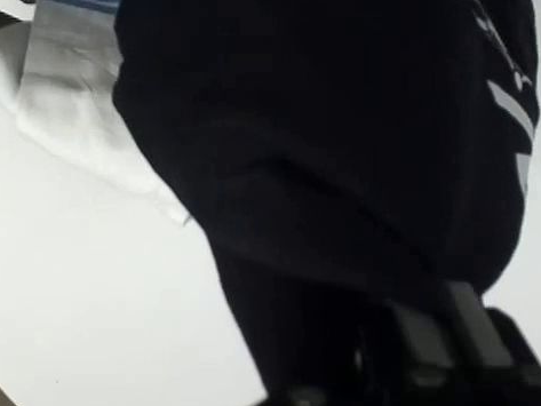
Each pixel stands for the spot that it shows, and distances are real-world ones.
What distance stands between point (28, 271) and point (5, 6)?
31.7 cm

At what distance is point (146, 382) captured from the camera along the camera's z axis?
3.074 feet

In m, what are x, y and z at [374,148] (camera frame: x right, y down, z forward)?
(0.023, -0.012, 0.190)

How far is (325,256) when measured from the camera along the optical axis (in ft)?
0.576

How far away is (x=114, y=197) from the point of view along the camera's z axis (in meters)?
0.826

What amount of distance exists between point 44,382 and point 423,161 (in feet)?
2.764

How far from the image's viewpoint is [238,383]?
36.56 inches

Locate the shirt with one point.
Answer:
(329,64)

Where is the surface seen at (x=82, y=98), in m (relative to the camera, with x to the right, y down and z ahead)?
(-0.114, -0.063, 0.517)

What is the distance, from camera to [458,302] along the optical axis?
0.158 m

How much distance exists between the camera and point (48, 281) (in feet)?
2.884

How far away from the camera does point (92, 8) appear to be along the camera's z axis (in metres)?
0.574

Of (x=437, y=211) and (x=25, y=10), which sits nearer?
(x=437, y=211)

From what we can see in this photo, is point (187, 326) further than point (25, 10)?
Yes

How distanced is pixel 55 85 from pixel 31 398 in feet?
1.822

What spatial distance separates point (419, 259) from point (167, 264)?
2.288ft

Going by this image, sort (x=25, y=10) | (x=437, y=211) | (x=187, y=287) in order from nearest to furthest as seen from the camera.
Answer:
(x=437, y=211) < (x=25, y=10) < (x=187, y=287)

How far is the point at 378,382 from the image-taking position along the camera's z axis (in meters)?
0.146
